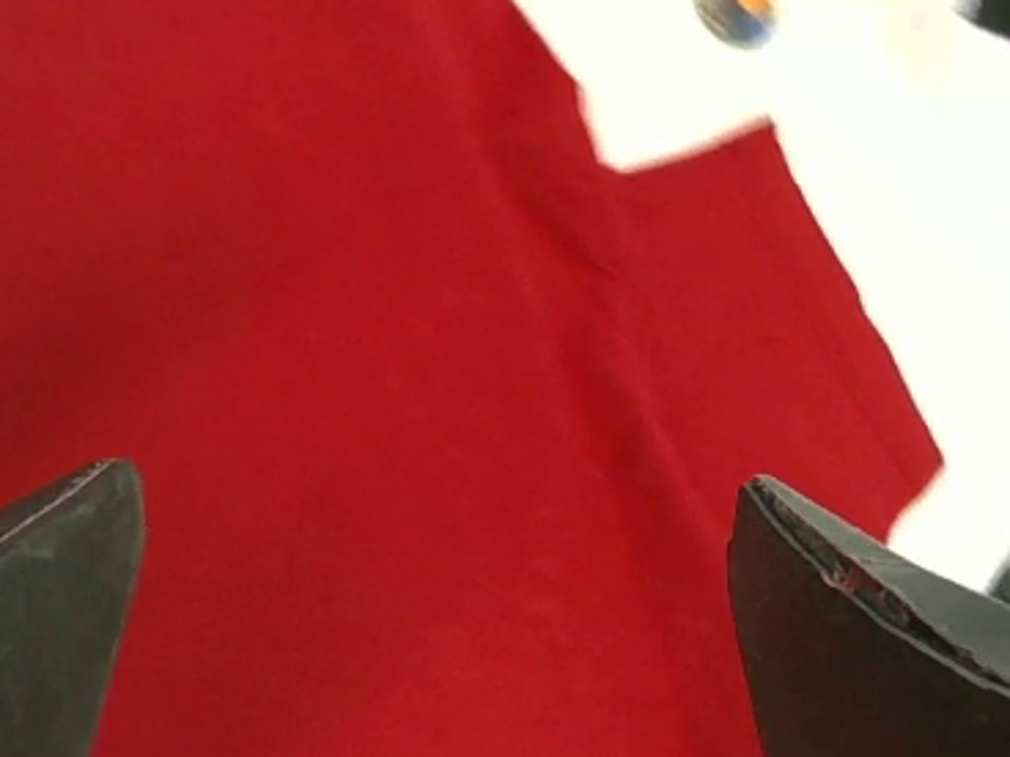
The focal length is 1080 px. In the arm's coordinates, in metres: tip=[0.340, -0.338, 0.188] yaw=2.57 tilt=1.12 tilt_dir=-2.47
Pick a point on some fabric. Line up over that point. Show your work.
Fabric: pixel (78, 100)
Spot straight below the gripper: (108, 503)
Error right in the image ~ -0.016 m
Error up in the image ~ 0.106 m
Image right, in the arm's axes = (cos(yaw), sin(yaw)) = (cos(2.57), sin(2.57)) = (-0.841, 0.541)
Image up, in the arm's axes = (-sin(yaw), cos(yaw)) = (-0.541, -0.841)
Move = error right * image right + error up * image up = -0.016 * (-0.841, 0.541) + 0.106 * (-0.541, -0.841) = (-0.044, -0.098) m
Target = tip + move = (0.340, -0.338) + (-0.044, -0.098) = (0.296, -0.436) m
Length of the move = sqrt((-0.044)**2 + (-0.098)**2) = 0.107 m
Lined up to begin with (within 0.02 m)? 0.107 >= 0.02, so no
